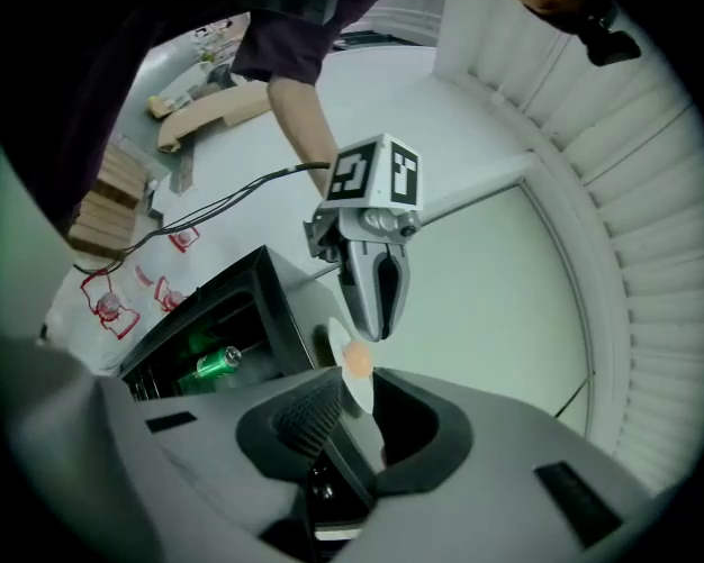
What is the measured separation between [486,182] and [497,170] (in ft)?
0.430

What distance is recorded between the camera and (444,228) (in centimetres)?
82.1

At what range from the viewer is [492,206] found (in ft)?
2.684

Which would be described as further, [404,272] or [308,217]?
[308,217]

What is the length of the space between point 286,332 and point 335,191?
13.9 cm

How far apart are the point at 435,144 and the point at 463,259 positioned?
0.677m

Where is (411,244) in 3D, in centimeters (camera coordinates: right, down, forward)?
(29.8, -18.8, 82.1)

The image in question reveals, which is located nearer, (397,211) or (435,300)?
(397,211)

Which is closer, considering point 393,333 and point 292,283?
point 292,283

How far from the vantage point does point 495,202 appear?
81.9 cm

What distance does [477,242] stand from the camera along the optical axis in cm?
80.2

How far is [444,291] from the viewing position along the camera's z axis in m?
0.792

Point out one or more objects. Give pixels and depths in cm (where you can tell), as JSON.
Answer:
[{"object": "green can", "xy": [210, 362], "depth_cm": 30.6}, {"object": "pale orange egg", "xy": [357, 355]}]

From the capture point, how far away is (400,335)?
792mm

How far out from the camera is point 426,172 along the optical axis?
2.402 ft

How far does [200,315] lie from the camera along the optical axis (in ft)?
0.564

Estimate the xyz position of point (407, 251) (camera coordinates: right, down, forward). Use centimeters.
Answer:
(28.0, -15.3, 82.3)

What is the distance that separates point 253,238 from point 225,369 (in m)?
0.633
